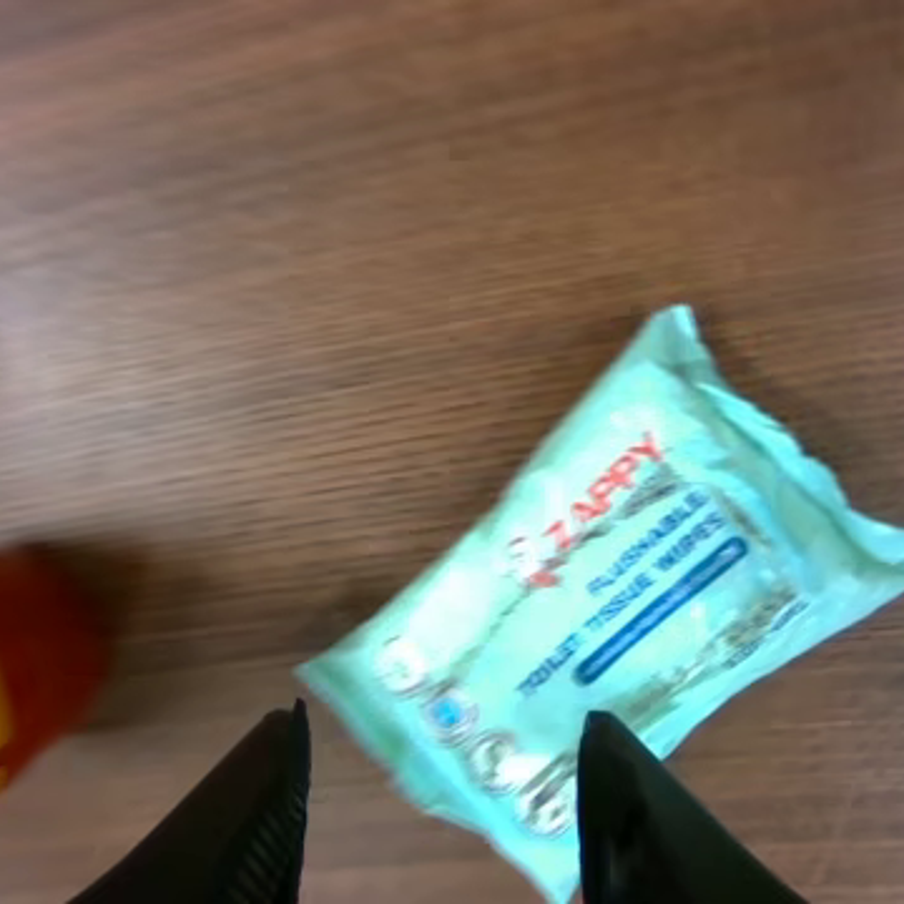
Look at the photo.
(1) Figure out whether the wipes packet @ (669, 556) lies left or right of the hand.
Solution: right
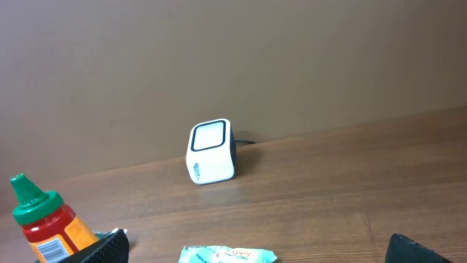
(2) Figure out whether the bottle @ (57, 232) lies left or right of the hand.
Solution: left
